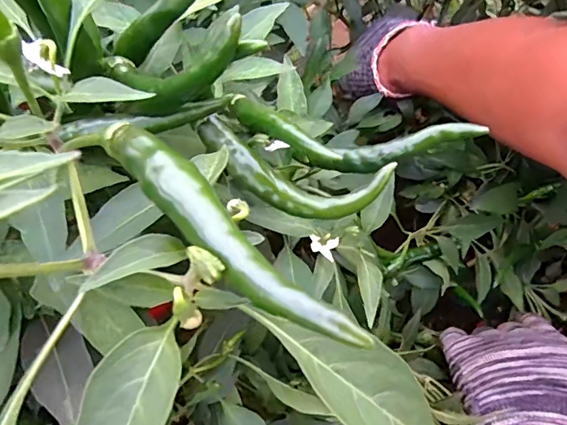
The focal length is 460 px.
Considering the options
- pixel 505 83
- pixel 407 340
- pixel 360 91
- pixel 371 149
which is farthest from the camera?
pixel 360 91

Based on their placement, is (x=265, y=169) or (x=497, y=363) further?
(x=497, y=363)

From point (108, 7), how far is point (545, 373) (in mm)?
296

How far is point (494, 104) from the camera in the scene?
0.263 metres

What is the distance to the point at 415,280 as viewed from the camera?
0.321 metres

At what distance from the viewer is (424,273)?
319mm

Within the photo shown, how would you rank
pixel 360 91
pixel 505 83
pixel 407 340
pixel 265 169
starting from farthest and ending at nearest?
pixel 360 91
pixel 407 340
pixel 505 83
pixel 265 169

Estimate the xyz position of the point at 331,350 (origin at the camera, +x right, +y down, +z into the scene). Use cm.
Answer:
(0.9, 2.5, 8.3)

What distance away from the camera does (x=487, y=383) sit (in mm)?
275

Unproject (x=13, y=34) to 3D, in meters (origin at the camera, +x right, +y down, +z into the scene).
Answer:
(-0.055, -0.036, 0.094)

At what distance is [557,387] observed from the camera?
26.1cm

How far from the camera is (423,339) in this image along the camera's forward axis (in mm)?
323

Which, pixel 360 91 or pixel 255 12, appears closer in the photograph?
pixel 255 12

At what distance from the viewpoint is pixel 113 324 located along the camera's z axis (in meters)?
0.161

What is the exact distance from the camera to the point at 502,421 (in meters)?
0.263

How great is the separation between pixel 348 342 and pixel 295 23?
12.28 inches

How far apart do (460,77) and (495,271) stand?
144mm

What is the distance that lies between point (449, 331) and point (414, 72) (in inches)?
7.54

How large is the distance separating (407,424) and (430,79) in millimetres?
290

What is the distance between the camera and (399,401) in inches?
3.29

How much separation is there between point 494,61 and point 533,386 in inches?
7.55

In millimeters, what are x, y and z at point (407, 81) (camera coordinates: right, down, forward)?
(98, -104, 359)
